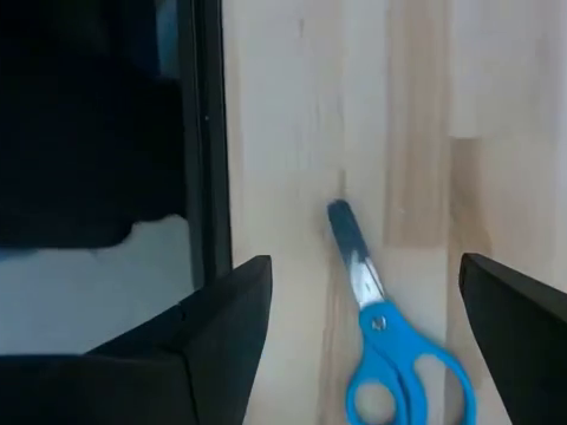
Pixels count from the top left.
Switching this landscape shot to portrait by rotating it 90 degrees to the left, is the black frame rail at (206, 142) above or below the blue-handled scissors at (383, 344)? Answer: below
Is the black frame rail at (206, 142) inside a full-height crop that spans from the image's right edge to the gripper? Answer: no
Ranked by vertical place in the image, with rank 1 nearest the top edge, which of the black frame rail at (206, 142) or the blue-handled scissors at (383, 344) has the higher-numbered rank? Answer: the blue-handled scissors
